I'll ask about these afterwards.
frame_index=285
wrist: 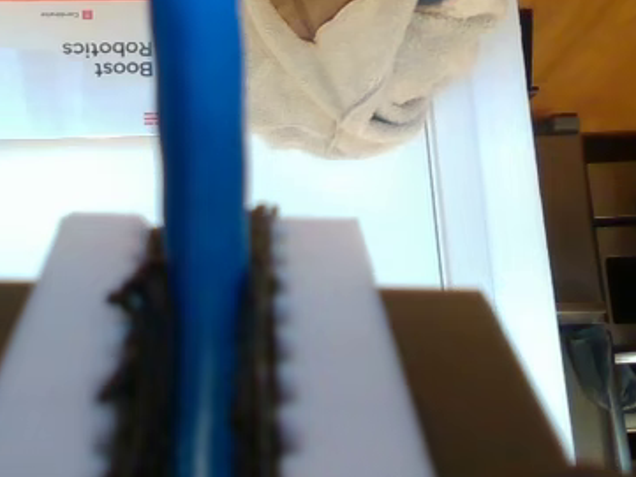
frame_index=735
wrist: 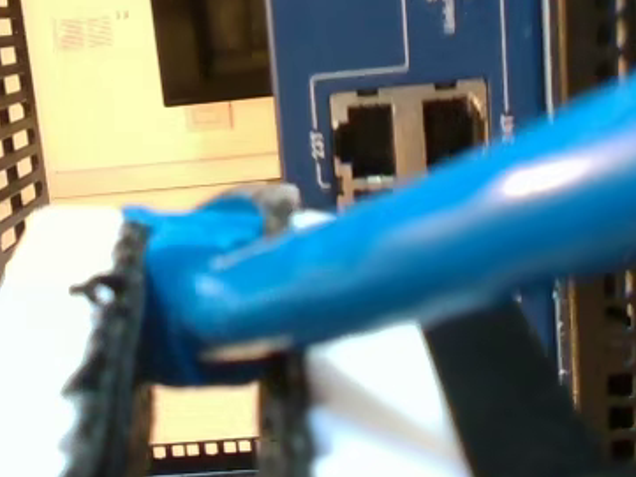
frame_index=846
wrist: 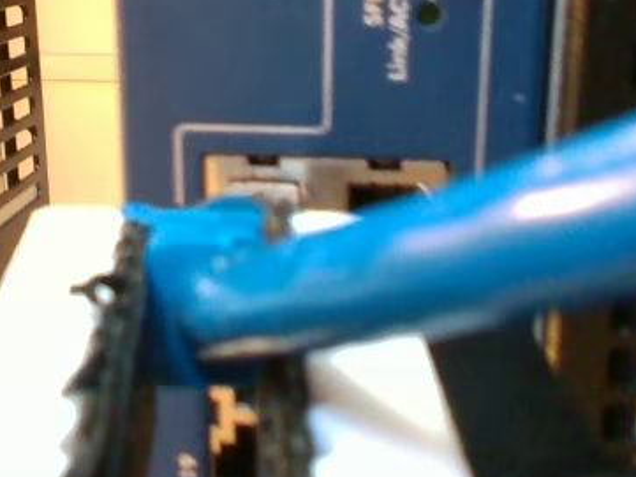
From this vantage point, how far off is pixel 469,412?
Pixel 469,412 appears at a camera distance of 0.3 feet.
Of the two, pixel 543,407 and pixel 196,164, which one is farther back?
Measured from the camera, the farther of pixel 543,407 and pixel 196,164 is pixel 196,164.
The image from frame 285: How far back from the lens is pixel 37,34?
Measured from the camera, pixel 37,34 is 5.1 feet away.
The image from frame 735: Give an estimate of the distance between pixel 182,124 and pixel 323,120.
The Euclidean distance from pixel 182,124 to pixel 323,120 measures 6.6 feet.
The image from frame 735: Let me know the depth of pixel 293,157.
Pixel 293,157 has a depth from the camera of 0.6 feet.
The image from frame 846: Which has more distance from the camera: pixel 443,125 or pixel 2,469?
Comparing pixel 2,469 with pixel 443,125, the object at greater depth is pixel 443,125.
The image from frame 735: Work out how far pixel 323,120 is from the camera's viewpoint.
The z-distance from the camera to pixel 323,120 is 0.6 feet.
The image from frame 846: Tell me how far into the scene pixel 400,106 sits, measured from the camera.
Seen from the camera, pixel 400,106 lies at a depth of 0.4 feet.
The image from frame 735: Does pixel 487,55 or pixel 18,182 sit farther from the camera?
Depth comparison of pixel 487,55 and pixel 18,182: the farther is pixel 18,182.
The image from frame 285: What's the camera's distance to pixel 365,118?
The camera sees pixel 365,118 at a depth of 5.4 feet.
